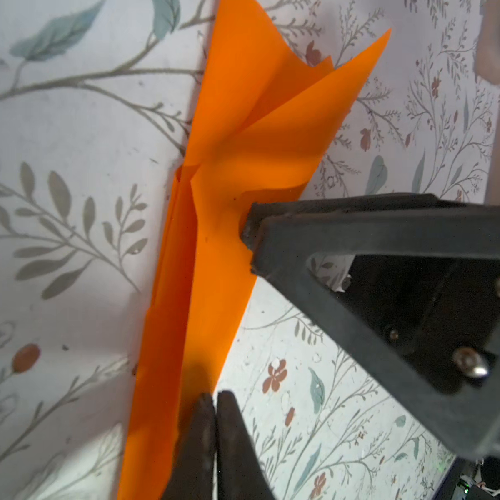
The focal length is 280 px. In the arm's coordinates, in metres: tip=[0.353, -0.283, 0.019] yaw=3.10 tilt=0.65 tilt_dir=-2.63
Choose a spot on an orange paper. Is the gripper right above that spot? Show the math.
Orange paper: pixel (274, 105)
Where the gripper would land: (197, 388)
Offset right in the picture ≈ 0.038 m
Offset up in the picture ≈ 0.101 m
Picture right, in the arm's axes = (cos(yaw), sin(yaw)) = (cos(3.10), sin(3.10)) = (-0.999, 0.042)
Picture up, in the arm's axes = (-sin(yaw), cos(yaw)) = (-0.042, -0.999)
Move = offset right · picture right + offset up · picture up = 0.038 · (-0.999, 0.042) + 0.101 · (-0.042, -0.999) = (-0.042, -0.099) m
Goal = tip + move = (0.353, -0.283) + (-0.042, -0.099) = (0.311, -0.382) m
Length of the move = √((-0.042)² + (-0.099)²) = 0.108 m
Lined up (within 0.02 m)? 0.108 ≥ 0.02, so no
